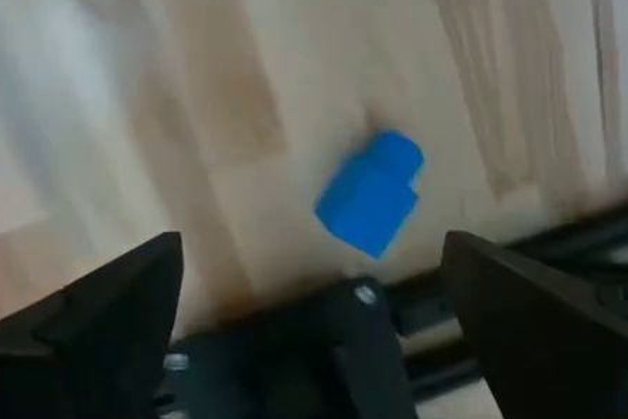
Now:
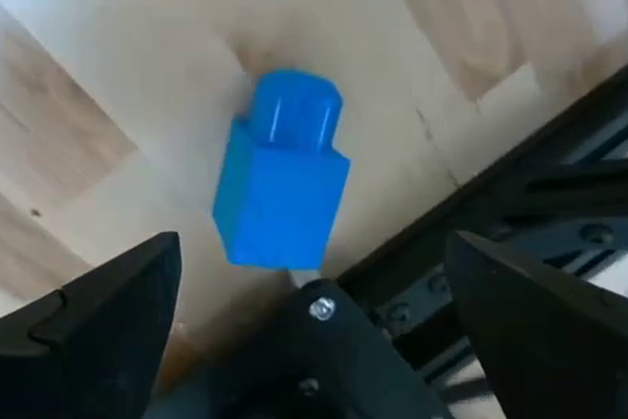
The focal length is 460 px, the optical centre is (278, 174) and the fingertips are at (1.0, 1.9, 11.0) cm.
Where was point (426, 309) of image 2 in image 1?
[434, 324]
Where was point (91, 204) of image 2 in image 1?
[245, 172]
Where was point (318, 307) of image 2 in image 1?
[362, 292]
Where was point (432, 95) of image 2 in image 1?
[471, 186]
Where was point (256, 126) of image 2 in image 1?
[368, 158]
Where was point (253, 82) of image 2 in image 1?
[372, 135]
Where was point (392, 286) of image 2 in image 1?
[418, 297]
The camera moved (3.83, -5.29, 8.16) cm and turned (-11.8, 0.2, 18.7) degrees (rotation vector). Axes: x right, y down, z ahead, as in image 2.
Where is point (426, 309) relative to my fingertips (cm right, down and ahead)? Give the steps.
In image 1: (434, 324)
Lens distortion: small
With the camera's turn undone = (434, 324) rotated by (11.8, -0.2, -18.7) degrees = (451, 171)
Shift in y = 171 - 309 = -138 px
Pixels from centre = 171 - 174 = -3 px
Depth = (focal length · move down - pixels from centre · move ahead) / shift = (460 · (-5.29) - (-3) · 8.16) / (-138) = (-2433.4 - (-24.48)) / (-138) = -2408.92 / (-138) = 17.5 cm
Right of the camera = (x - centre x) · depth / focal length = (426 - 278) · 17.5 / 460 = 5.6 cm
Down from the camera = (y - centre y) · depth / focal length = (309 - 174) · 17.5 / 460 = 5.1 cm
Offset = (right, down, depth) - fingertips = (5.6, 5.1, 17.5) - (1.0, 1.9, 11.0) = (4.6, 3.2, 6.5) cm
Would closing now pinch that exact spot? no
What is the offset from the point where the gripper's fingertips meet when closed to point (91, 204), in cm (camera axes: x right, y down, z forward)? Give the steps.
In image 1: (245, 172)
Lens distortion: small
With the camera's turn undone = (245, 172) rotated by (11.8, -0.2, -18.7) degrees = (228, 89)
Shift in x = 228 - 91 = 137 px
Pixels from centre = 228 - 278 = -50 px
Depth = (focal length · move right - pixels from centre · move ahead) / shift = (460 · 3.83 - (-50) · 8.16) / 137 = (1761.8 - (-408)) / 137 = 2169.8 / 137 = 15.8 cm
Right of the camera = (x - centre x) · depth / focal length = (91 - 278) · 15.8 / 460 = -6.4 cm
Down from the camera = (y - centre y) · depth / focal length = (204 - 174) · 15.8 / 460 = 1.0 cm
Offset = (right, down, depth) - fingertips = (-6.4, 1.0, 15.8) - (1.0, 1.9, 11.0) = (-7.4, -0.9, 4.8) cm
Would closing now pinch that exact spot? no
